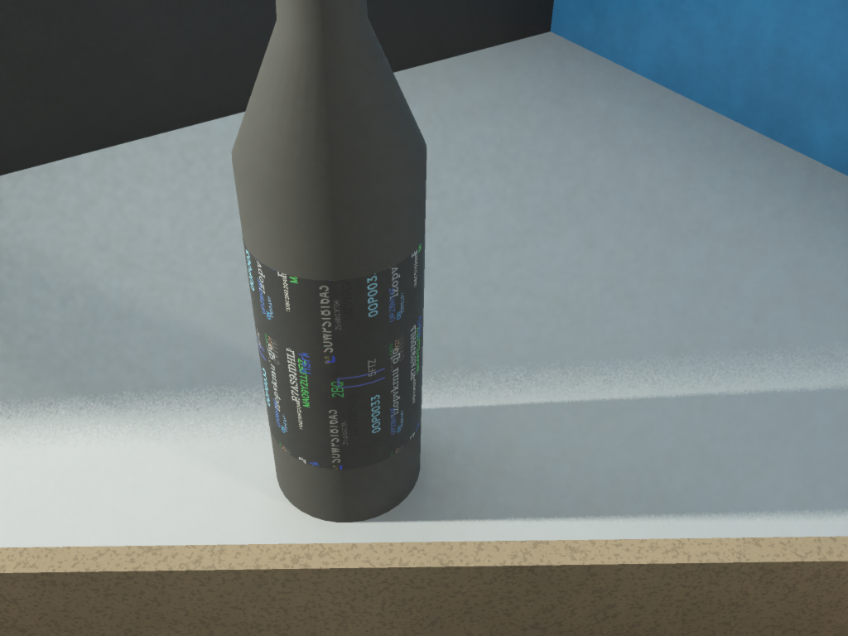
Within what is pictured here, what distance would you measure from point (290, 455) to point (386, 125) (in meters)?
0.173

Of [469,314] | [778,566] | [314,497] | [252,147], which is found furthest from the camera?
[469,314]

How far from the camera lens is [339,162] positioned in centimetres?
30.2

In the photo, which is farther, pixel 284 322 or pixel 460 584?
pixel 284 322

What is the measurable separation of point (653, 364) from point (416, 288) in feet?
0.710

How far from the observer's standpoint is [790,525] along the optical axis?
427 millimetres

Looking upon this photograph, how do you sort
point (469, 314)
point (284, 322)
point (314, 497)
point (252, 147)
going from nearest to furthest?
point (252, 147) → point (284, 322) → point (314, 497) → point (469, 314)

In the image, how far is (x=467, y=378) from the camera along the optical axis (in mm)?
505

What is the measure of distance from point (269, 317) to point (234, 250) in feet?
0.863

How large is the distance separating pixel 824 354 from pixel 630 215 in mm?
180

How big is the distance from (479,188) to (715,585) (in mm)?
489

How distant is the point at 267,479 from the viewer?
44.4 centimetres

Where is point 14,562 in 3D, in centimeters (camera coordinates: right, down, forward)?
(-9.9, 5.9, 20.6)

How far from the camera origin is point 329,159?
11.87 inches

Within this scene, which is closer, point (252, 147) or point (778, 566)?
point (778, 566)

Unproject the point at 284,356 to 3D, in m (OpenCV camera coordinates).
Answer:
(-0.059, 0.016, 0.361)

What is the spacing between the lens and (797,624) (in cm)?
22.8

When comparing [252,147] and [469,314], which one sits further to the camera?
[469,314]

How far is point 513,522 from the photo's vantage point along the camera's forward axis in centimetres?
42.5

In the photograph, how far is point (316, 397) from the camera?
0.369 metres

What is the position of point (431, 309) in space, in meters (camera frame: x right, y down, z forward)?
(0.005, -0.006, 0.555)

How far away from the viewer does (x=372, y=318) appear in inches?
13.59

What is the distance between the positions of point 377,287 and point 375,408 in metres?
0.067
